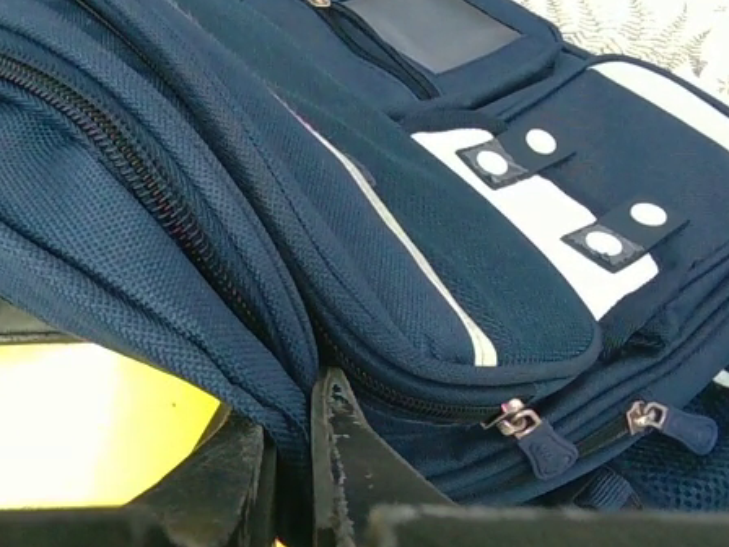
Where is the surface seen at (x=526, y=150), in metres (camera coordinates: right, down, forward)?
(0.075, -0.058, 0.343)

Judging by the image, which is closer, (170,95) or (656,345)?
(170,95)

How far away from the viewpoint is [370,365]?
5.64 inches

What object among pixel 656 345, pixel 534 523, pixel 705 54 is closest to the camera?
pixel 534 523

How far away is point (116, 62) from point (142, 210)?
2.9cm

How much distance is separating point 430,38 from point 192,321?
0.32m

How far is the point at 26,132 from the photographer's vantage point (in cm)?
12.3

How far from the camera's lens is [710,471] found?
0.885 ft

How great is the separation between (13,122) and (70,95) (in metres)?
0.01

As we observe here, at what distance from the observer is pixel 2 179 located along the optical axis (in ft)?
0.39

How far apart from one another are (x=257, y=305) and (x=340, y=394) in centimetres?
2.2

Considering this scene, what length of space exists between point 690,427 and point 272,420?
0.21 m

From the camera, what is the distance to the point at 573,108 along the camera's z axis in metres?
0.37

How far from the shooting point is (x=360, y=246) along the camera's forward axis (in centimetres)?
15.8

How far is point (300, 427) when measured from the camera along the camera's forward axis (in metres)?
0.11

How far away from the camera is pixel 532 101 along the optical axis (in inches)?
14.40

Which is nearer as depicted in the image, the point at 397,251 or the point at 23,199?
the point at 23,199

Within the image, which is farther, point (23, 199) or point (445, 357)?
point (445, 357)

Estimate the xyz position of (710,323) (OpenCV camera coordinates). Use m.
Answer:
(0.137, 0.020, 0.294)

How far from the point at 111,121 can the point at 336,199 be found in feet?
0.18

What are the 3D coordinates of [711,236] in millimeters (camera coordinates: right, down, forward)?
(147, -15, 313)

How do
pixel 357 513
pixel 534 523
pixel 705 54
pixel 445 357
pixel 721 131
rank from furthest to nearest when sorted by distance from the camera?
pixel 705 54, pixel 721 131, pixel 445 357, pixel 357 513, pixel 534 523

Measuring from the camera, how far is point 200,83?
132mm
